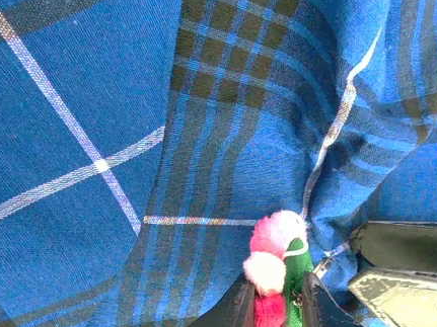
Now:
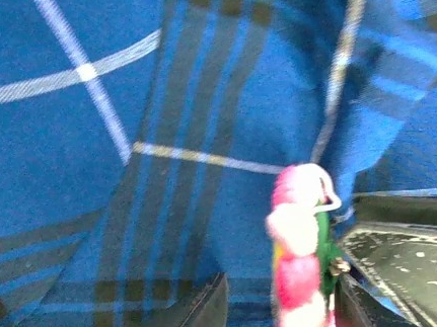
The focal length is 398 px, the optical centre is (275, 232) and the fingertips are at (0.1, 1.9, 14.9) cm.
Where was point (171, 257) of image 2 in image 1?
[178, 302]
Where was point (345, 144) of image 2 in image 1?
[324, 198]
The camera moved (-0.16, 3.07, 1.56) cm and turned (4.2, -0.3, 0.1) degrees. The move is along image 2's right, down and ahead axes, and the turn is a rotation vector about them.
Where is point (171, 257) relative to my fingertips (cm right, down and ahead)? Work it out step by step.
Match in image 1: (178, 302)
Lens distortion: small
Without the rotation = (178, 302) rotated by (-4.2, 0.3, -0.1) degrees = (179, 333)
Shift in y = 333 - 257 = 76 px
Pixels from centre = 333 - 232 = 101 px
Depth = (focal length · move down - pixels from centre · move ahead) / shift = (398 · 3.07 - 101 · 1.56) / 76 = (1221.86 - 157.56) / 76 = 1064.3 / 76 = 14.0 cm
Right of the camera = (x - centre x) · depth / focal length = (171 - 275) · 14.0 / 398 = -3.7 cm
Down from the camera = (y - centre y) · depth / focal length = (257 - 232) · 14.0 / 398 = 0.9 cm
Offset = (right, down, depth) - fingertips = (-3.7, 0.9, 14.0) - (0.1, 1.9, 14.9) = (-3.8, -1.0, -0.9) cm
Would closing now pinch that exact spot? maybe
